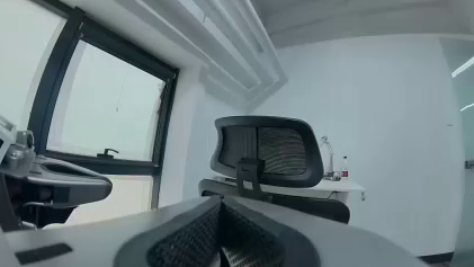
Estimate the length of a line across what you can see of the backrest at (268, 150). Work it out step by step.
Physical size ~ 17.3 cm
Edges: (265, 184), (272, 117)
Apparent size = sqrt((272 - 265)**2 + (184 - 117)**2) = 67 px
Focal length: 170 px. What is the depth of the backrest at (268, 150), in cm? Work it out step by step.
Distance from the camera = focal length * physical size / apparent size = 170 * 17.3 / 67 = 43.9 cm
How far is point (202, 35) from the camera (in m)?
1.391
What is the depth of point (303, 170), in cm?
40.7
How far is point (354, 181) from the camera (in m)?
1.370
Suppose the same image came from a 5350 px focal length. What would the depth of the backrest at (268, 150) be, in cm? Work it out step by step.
Distance from the camera = focal length * physical size / apparent size = 5350 * 17.3 / 67 = 1381.4 cm
